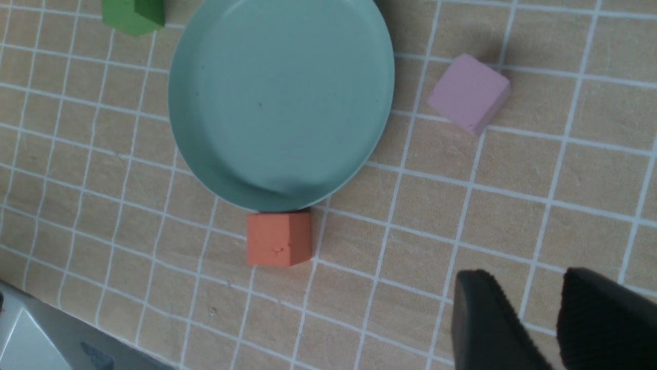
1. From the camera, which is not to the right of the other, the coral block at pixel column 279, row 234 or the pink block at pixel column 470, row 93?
the coral block
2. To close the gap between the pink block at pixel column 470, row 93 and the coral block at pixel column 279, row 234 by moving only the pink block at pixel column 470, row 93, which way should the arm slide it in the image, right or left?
left
